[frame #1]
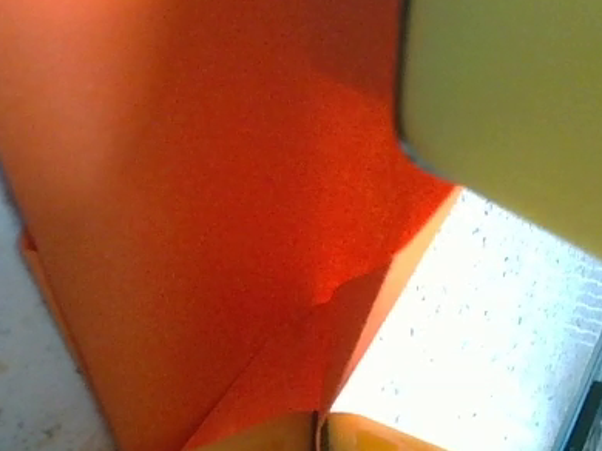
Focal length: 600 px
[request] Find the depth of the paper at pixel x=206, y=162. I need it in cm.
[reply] 7.9 cm
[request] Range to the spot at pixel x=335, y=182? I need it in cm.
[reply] 10.1 cm
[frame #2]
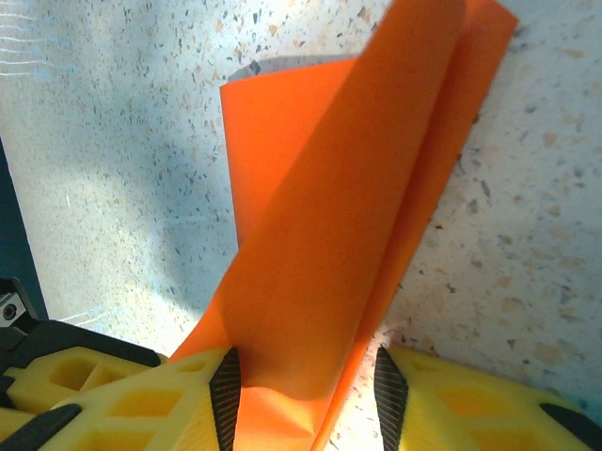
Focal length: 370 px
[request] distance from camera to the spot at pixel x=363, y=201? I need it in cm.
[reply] 7.7 cm
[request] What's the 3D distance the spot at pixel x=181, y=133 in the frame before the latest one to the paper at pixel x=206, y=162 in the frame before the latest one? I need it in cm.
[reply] 0.6 cm
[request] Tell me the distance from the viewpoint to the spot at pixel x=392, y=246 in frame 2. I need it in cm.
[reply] 8.2 cm
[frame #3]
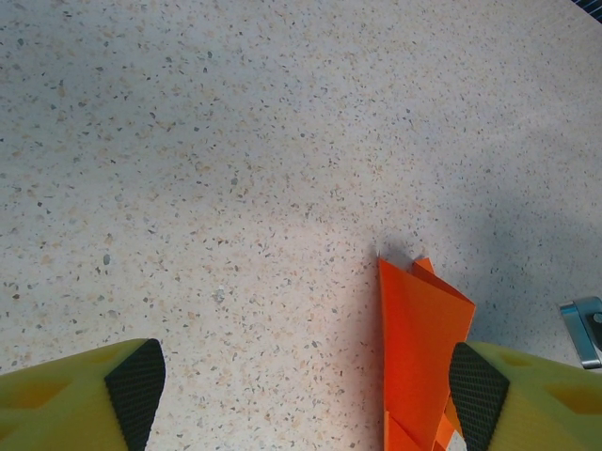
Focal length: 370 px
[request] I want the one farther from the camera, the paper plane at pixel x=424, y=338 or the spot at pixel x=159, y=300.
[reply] the paper plane at pixel x=424, y=338
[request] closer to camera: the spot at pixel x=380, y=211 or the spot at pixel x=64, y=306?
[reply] the spot at pixel x=64, y=306
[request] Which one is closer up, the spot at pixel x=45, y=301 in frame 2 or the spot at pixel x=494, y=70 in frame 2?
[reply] the spot at pixel x=494, y=70 in frame 2
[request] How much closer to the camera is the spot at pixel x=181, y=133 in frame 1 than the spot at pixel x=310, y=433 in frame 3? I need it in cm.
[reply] 15.8 cm
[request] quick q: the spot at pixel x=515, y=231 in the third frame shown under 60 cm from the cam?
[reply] yes
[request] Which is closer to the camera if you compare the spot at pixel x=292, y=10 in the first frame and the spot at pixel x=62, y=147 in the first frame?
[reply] the spot at pixel x=62, y=147 in the first frame
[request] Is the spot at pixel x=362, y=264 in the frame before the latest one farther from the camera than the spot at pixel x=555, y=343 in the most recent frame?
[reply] no
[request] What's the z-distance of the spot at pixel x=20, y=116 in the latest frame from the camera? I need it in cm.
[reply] 18.2 cm
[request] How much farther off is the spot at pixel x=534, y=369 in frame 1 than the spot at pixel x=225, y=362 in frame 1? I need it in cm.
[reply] 18.9 cm
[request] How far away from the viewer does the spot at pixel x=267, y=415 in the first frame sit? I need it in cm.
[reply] 9.2 cm
